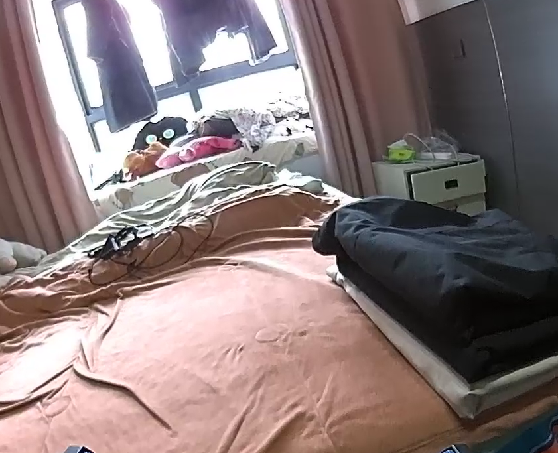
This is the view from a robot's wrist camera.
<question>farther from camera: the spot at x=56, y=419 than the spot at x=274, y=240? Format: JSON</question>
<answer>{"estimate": false}</answer>
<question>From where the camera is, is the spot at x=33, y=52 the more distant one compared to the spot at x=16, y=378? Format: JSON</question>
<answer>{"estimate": true}</answer>
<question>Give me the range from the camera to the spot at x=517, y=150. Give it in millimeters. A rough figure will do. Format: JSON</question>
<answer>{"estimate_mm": 1516}</answer>
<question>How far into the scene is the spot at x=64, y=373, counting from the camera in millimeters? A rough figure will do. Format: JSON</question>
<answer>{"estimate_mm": 661}</answer>
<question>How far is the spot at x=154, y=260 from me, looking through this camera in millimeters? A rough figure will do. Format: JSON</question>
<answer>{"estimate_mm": 1118}</answer>
